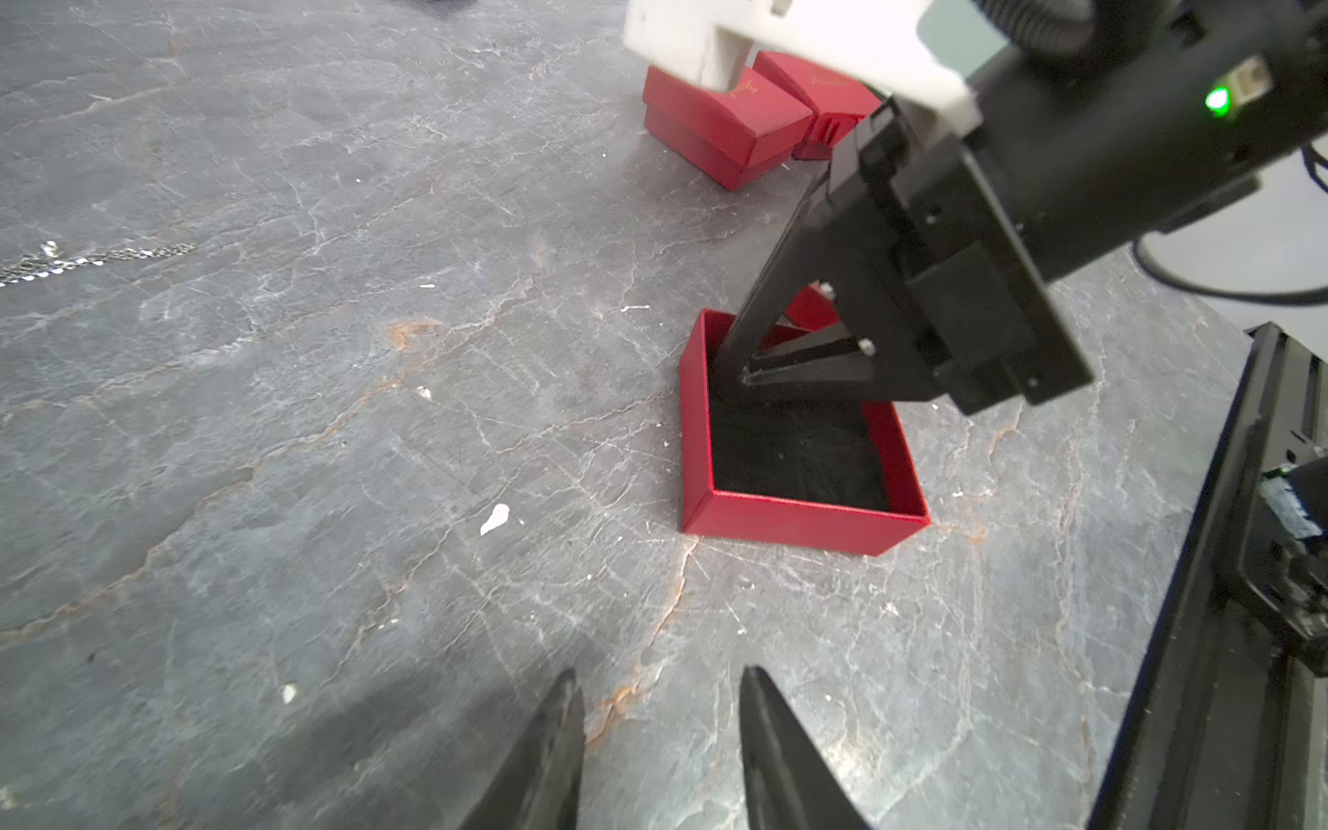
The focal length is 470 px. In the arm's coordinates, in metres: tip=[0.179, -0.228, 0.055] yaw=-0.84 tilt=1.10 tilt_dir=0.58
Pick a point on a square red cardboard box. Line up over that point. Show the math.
Square red cardboard box: at (841, 102)
Going straight down, the gripper lands at: (607, 707)
Offset right in the picture ≈ 0.144 m
Offset up in the picture ≈ 0.367 m
Picture right, in the arm's axes = (cos(yaw), sin(yaw)) = (cos(-0.84), sin(-0.84)) = (0.667, -0.745)
Picture up, in the arm's axes = (-sin(yaw), cos(yaw)) = (0.745, 0.667)
Move = offset right × picture right + offset up × picture up = 0.144 × (0.667, -0.745) + 0.367 × (0.745, 0.667) = (0.369, 0.138) m
New position = tip + move = (0.179, -0.228) + (0.369, 0.138) = (0.548, -0.090) m
Length of the move = √(0.369² + 0.138²) = 0.394 m
Lined up to begin with (within 0.02 m)? 0.394 ≥ 0.02, so no
